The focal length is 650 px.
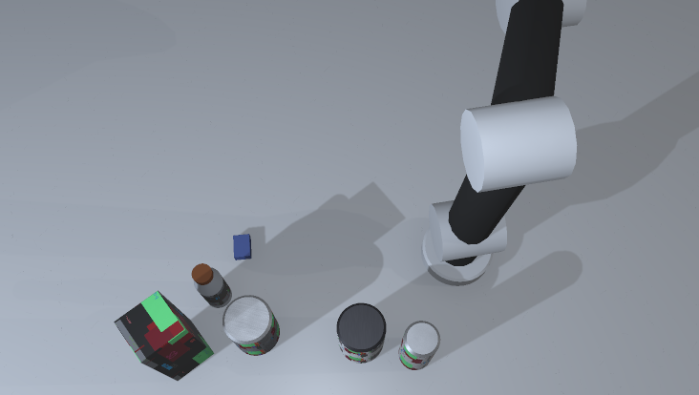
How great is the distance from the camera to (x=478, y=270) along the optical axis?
3.502 ft

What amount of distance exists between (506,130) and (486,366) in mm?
515

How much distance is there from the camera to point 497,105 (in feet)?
2.27

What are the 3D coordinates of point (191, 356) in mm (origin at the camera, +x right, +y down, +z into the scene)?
(-238, 240, 986)

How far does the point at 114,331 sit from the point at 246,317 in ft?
0.85

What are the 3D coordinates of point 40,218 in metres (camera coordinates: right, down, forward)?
(-0.539, 0.036, 1.150)

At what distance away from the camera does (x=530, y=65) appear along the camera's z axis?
0.74 meters

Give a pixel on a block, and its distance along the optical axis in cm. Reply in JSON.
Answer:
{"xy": [242, 246], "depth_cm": 110.7}

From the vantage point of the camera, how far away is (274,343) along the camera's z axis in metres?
1.04

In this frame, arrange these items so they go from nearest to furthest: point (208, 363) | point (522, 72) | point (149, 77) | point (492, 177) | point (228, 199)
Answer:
point (492, 177)
point (522, 72)
point (208, 363)
point (228, 199)
point (149, 77)

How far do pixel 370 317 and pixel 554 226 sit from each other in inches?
15.33

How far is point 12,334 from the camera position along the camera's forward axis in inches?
42.18

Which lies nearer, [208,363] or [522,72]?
[522,72]

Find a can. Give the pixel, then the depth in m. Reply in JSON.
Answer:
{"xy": [418, 344], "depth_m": 0.923}

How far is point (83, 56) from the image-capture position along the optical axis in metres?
1.28

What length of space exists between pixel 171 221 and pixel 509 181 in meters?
0.67

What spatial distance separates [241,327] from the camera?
960mm

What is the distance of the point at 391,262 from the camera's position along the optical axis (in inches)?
43.73

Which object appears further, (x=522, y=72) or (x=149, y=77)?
(x=149, y=77)

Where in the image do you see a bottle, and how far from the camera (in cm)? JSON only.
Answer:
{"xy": [211, 285], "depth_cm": 98.8}
